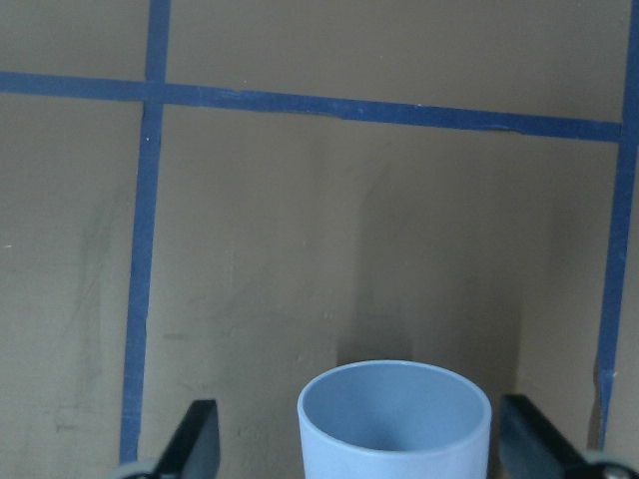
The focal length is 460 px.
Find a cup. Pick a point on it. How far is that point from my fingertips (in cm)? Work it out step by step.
Where the fingertips would meet: pixel (356, 407), depth ≈ 16.0 cm
Cup: pixel (380, 419), depth ≈ 23.0 cm
Forward = object depth - fingertip depth = 23.0 - 16.0 = 7.0 cm
Right of the fingertips ≈ 1.8 cm
Down from the fingertips ≈ 3.1 cm
Distance = √(forward² + right² + down²) = √(7.0² + 1.8² + 3.1²) = 7.9 cm
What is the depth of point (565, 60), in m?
0.228
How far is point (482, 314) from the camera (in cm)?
23.4
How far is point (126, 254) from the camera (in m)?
0.228
